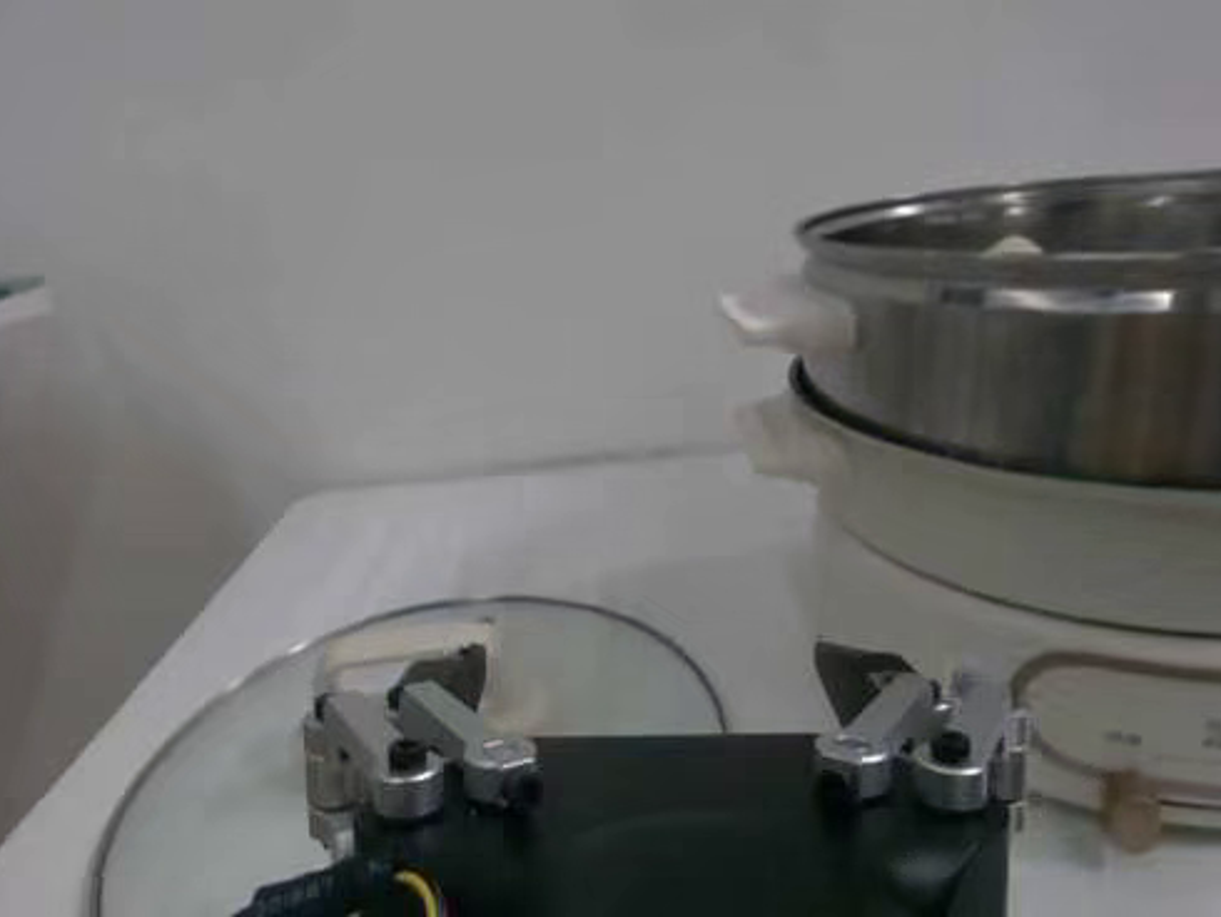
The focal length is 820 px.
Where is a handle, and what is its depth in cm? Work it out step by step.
Position in the image: (793, 320)
Endpoints: (723, 313), (853, 313)
Apparent size = 853 - 723 = 130 px
True size ~ 5.6 cm
Distance = focal length * true size / apparent size = 820 * 5.6 / 130 = 35.3 cm
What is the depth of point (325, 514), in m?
0.691
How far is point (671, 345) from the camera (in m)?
0.708
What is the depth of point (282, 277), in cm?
67.9
